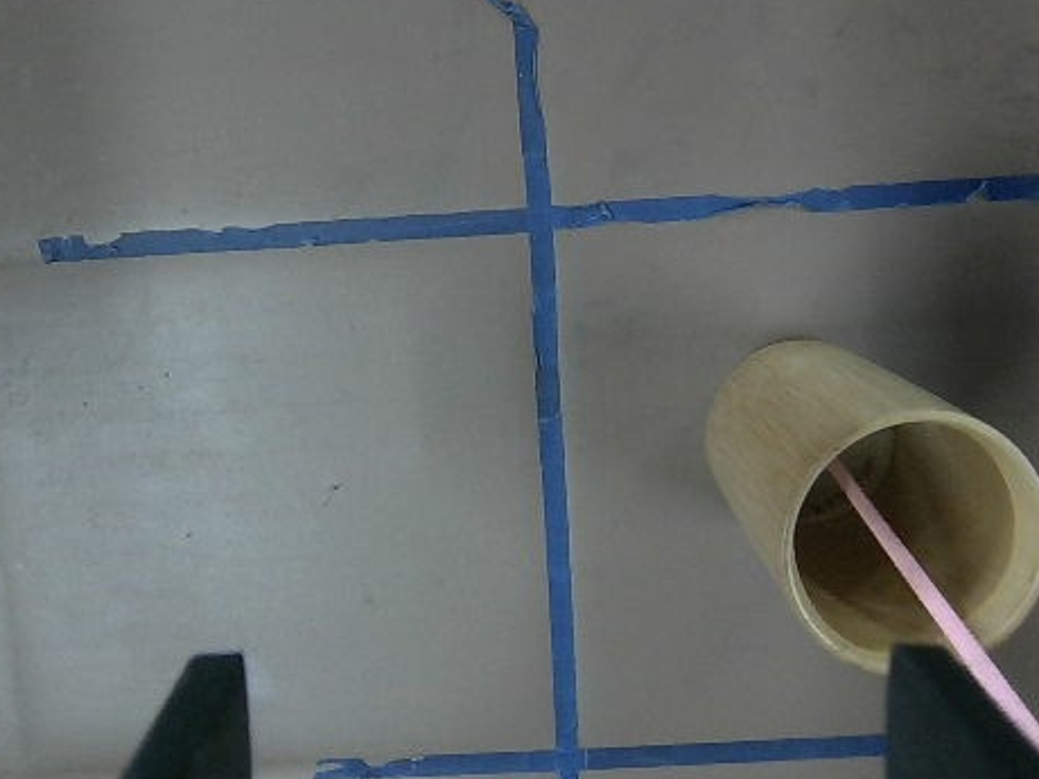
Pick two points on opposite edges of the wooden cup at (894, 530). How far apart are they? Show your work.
Real span ≈ 13.5 cm
Endpoints: (707, 427), (1032, 606)
Span in pixels = √((1032 − 707)² + (606 − 427)²) = 371 px
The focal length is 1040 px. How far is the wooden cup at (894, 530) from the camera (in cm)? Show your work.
Depth = focal length × real span ÷ span in pixels = 1040 × 13.5 ÷ 371 = 37.8 cm
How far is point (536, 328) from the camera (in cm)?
43.4
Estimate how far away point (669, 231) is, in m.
0.43
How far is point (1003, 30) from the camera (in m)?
0.41
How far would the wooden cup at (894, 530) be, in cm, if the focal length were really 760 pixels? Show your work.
Depth = focal length × real span ÷ span in pixels = 760 × 13.5 ÷ 371 = 27.7 cm
